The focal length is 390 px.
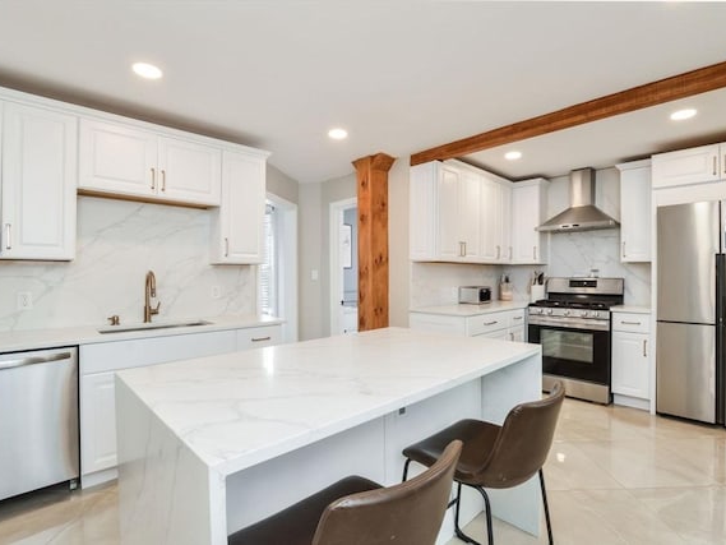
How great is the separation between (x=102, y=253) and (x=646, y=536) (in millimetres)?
3591

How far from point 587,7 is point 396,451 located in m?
2.02

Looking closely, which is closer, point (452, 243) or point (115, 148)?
point (115, 148)

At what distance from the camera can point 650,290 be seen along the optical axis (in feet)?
12.8

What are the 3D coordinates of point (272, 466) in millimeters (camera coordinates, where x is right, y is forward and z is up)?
(-270, 1163, -580)

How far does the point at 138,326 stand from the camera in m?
2.81

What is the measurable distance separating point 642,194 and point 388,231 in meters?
2.47

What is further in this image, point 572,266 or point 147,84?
point 572,266

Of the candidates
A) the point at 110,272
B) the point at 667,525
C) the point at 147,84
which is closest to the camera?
the point at 667,525

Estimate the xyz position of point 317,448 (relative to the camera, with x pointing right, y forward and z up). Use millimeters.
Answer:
(-149, 1266, -575)

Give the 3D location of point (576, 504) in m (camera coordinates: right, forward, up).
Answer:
(1.15, 2.06, -1.25)

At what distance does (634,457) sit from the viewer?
8.42 ft

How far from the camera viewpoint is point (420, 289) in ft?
12.5

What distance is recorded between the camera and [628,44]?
6.18 ft

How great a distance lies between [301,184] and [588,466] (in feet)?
13.0

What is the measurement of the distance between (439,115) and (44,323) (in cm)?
299

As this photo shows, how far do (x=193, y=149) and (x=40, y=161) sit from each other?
90 cm

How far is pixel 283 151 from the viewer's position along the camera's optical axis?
3583mm

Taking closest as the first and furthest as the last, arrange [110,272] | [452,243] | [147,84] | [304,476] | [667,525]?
1. [304,476]
2. [667,525]
3. [147,84]
4. [110,272]
5. [452,243]

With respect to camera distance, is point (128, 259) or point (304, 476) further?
point (128, 259)

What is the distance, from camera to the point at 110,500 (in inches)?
84.3

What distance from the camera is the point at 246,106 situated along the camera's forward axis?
2.63 metres

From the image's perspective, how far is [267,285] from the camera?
5.65m
